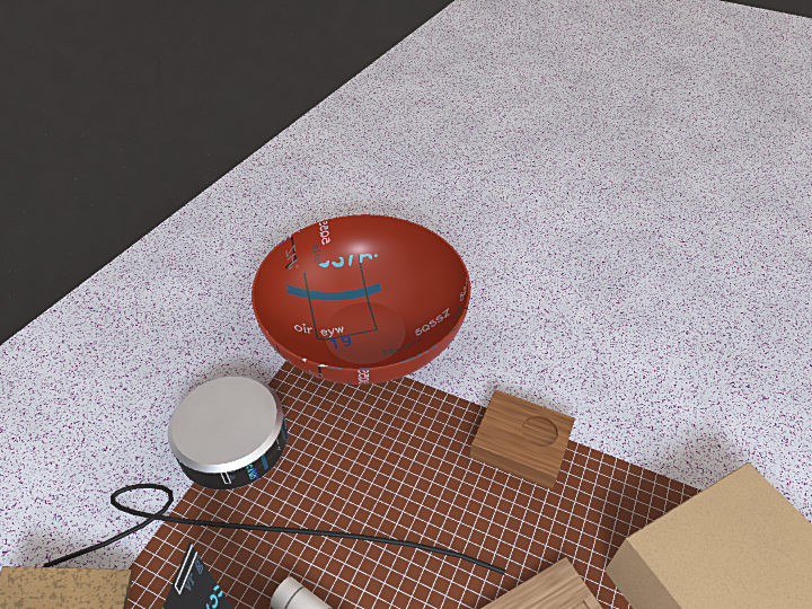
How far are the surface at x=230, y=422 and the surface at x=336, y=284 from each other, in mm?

179

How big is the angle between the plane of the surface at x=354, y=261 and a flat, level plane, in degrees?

43

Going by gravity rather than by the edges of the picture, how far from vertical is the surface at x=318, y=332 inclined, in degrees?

62

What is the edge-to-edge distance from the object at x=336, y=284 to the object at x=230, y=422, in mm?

24

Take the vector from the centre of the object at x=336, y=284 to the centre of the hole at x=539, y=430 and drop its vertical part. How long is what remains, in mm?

180

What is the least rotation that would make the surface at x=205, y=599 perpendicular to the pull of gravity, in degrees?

57

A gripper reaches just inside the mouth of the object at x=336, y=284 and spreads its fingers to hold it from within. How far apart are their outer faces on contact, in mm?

178

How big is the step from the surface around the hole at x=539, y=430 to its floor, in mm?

4

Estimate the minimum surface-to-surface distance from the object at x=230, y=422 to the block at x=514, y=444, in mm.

143

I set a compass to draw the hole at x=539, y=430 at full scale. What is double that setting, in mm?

27

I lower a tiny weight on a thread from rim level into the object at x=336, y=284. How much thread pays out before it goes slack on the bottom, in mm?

63

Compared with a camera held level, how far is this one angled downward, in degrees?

47

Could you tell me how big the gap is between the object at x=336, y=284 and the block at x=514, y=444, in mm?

52

